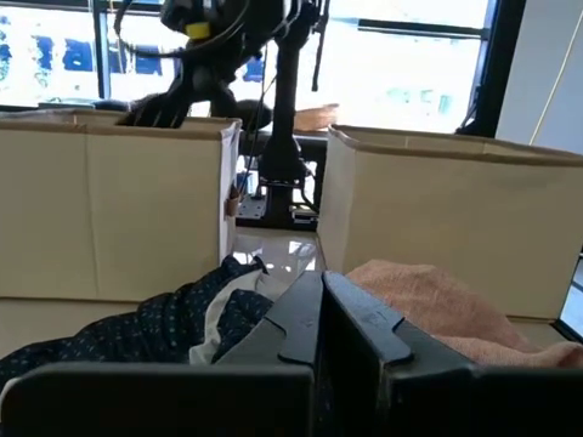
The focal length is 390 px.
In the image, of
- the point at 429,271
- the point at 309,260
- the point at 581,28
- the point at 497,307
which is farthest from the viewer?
the point at 581,28

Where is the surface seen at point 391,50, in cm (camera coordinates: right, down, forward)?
(74.0, -124.6, 294.3)

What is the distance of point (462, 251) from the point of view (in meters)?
0.469

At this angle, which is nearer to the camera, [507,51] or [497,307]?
[497,307]

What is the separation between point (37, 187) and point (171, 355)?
0.808 ft

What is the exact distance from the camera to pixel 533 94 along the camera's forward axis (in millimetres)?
2883

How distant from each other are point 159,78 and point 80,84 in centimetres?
61.7

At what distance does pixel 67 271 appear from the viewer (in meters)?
0.458

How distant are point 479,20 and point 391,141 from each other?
286.2cm

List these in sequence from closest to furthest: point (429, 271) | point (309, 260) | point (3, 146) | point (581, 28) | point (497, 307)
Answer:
point (429, 271) < point (3, 146) < point (497, 307) < point (309, 260) < point (581, 28)

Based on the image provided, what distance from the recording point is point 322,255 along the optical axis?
0.654 m

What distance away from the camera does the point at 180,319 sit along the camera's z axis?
374 millimetres

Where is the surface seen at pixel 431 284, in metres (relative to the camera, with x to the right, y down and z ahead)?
(0.101, 0.048, 0.287)

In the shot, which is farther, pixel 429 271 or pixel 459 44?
pixel 459 44

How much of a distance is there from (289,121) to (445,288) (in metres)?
0.504

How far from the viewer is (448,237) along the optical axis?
0.462 meters

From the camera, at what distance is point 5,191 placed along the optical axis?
418 millimetres

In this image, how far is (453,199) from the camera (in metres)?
0.446

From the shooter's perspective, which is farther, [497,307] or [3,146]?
[497,307]

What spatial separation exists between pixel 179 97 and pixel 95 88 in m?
2.969

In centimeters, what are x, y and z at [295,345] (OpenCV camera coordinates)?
(0.1, 2.1, 6.4)

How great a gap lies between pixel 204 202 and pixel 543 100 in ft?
10.543

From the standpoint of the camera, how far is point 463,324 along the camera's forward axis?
0.287 m
